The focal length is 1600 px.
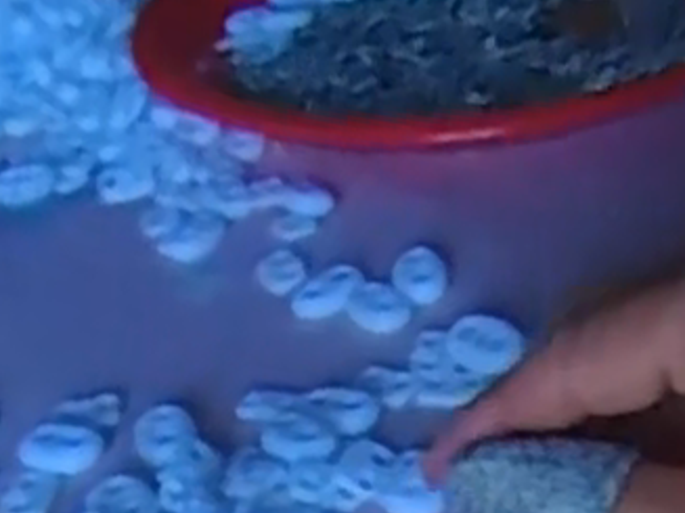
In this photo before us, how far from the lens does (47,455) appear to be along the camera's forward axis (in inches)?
16.62

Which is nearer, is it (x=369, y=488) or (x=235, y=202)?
(x=369, y=488)

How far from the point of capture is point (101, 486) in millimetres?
397

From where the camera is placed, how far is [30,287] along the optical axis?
19.82 inches

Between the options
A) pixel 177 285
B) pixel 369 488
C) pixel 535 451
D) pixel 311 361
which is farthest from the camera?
pixel 177 285

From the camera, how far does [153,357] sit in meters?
0.452

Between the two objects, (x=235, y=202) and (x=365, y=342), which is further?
(x=235, y=202)

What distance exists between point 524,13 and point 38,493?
28.3 centimetres

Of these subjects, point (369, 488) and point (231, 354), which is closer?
point (369, 488)

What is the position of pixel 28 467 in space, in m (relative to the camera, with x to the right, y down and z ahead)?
(-0.079, 0.054, 0.420)

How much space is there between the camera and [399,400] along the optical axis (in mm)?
419

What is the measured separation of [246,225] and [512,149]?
87 mm

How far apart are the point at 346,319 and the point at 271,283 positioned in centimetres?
3.7

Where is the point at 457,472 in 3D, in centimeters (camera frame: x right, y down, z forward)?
(2.3, 4.3, 32.2)

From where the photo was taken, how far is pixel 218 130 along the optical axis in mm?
546

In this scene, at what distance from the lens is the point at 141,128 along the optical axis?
565mm

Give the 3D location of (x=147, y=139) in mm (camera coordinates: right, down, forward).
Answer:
(-66, -40, 562)

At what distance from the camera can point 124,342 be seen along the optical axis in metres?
0.458

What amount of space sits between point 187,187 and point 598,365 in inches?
10.02

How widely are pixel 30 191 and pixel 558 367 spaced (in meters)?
0.289

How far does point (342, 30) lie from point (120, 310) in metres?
0.181

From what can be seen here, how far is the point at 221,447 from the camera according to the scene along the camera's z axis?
41.0cm

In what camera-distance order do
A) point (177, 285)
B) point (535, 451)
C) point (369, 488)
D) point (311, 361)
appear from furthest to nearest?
point (177, 285), point (311, 361), point (369, 488), point (535, 451)
